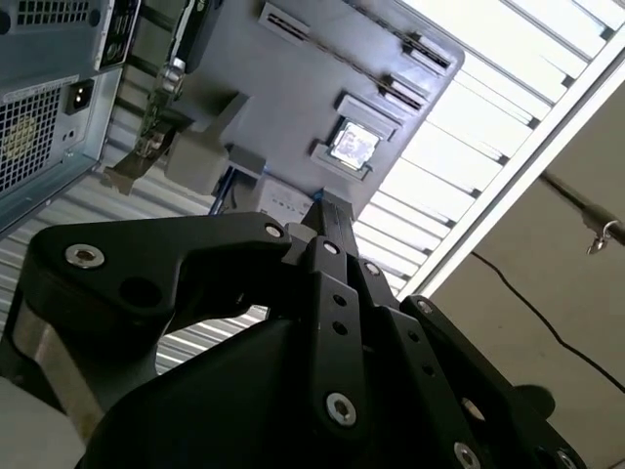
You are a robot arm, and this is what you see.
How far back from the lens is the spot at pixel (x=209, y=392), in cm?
Approximately 6.2 centimetres

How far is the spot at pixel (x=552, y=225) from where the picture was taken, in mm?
Approximately 1320 millimetres

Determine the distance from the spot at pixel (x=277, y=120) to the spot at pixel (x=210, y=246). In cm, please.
Approximately 26.9 centimetres

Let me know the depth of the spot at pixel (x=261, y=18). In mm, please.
Approximately 279 millimetres

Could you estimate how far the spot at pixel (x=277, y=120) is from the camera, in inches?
Approximately 13.3 inches

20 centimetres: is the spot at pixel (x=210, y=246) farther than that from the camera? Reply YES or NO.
NO

